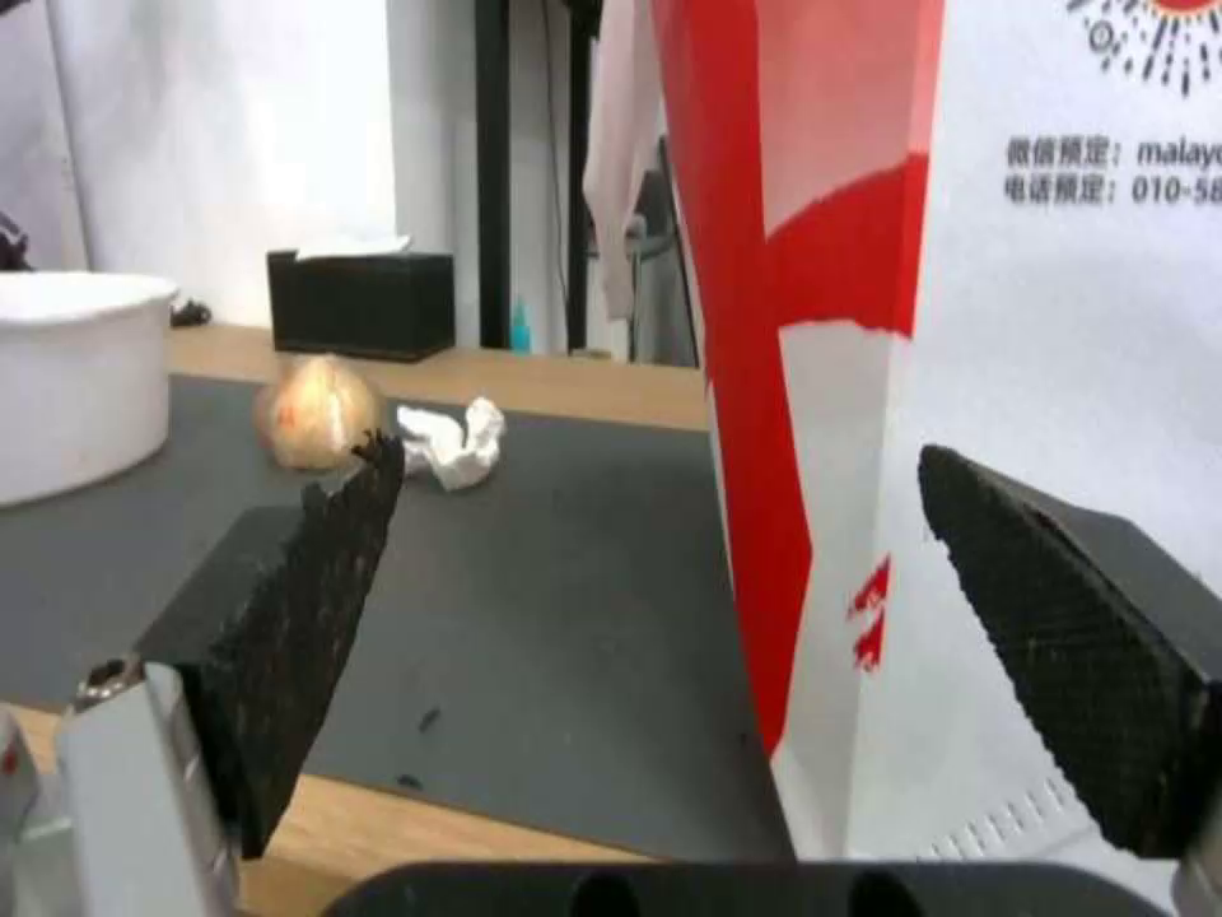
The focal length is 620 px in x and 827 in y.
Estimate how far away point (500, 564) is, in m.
0.361
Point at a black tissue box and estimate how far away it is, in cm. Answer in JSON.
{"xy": [363, 303], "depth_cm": 81.5}
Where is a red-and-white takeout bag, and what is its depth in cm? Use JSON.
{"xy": [994, 319], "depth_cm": 14.6}
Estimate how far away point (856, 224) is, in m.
0.154
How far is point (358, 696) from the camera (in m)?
0.266
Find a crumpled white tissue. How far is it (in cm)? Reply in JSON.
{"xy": [453, 441], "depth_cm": 43.6}
